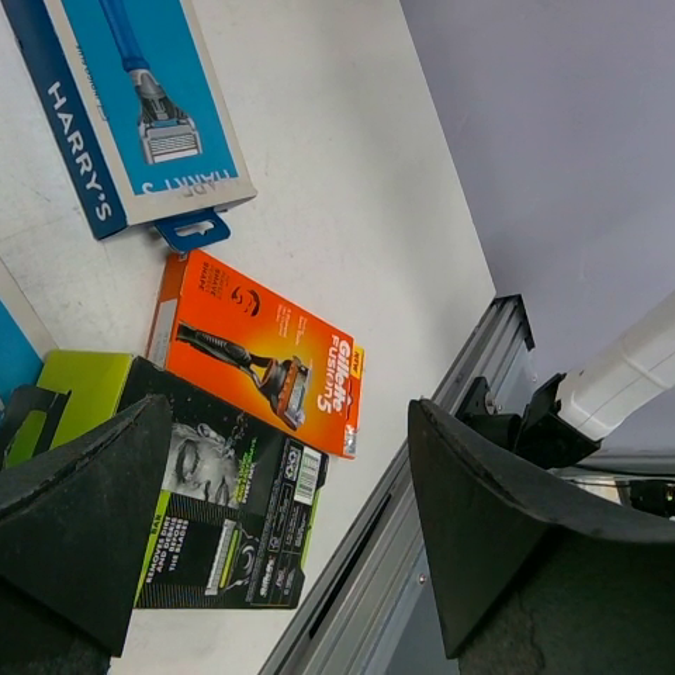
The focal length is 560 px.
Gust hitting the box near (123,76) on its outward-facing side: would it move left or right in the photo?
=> Right.
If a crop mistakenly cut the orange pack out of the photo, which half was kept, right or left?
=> Right.
